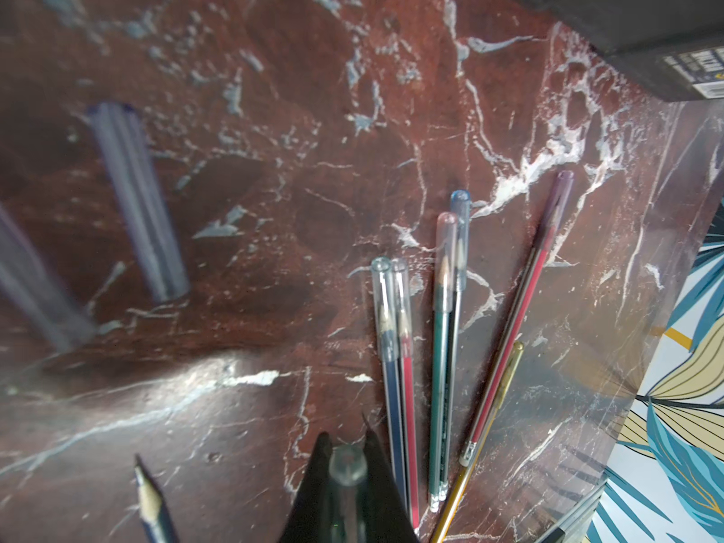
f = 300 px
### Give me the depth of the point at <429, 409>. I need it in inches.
Roughly 7.6 inches

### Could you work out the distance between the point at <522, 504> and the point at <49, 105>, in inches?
Roughly 18.9 inches

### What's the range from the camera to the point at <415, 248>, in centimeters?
Roughly 14.6 centimeters

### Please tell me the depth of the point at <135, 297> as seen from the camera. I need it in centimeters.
Roughly 8.5 centimeters

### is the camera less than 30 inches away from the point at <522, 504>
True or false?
True

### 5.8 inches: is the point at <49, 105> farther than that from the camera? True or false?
False

